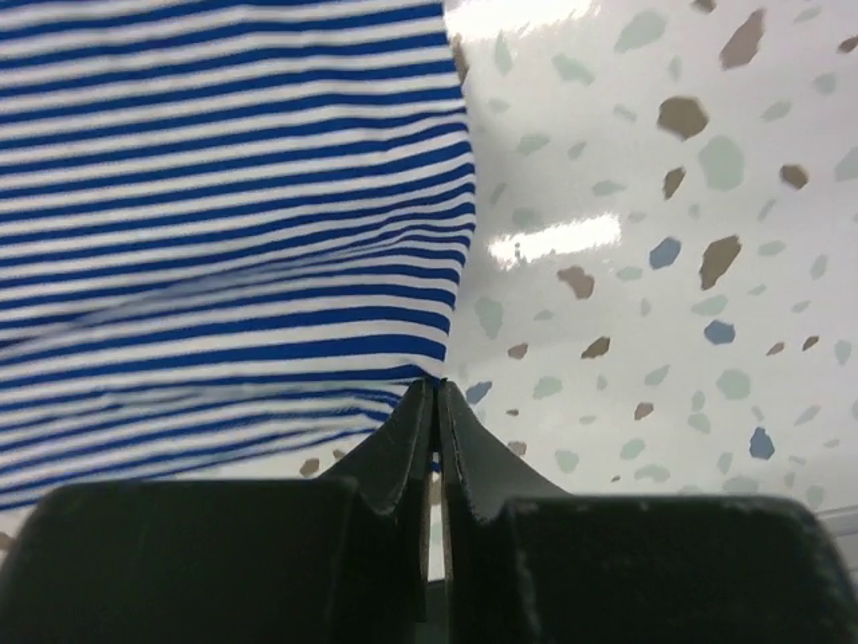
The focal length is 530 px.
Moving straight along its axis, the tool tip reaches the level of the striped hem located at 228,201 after 105 millimeters.
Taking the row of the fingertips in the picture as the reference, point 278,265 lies above it.
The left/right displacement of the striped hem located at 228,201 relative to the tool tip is 89 millimeters to the left.
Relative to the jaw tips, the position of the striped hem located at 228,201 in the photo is higher.
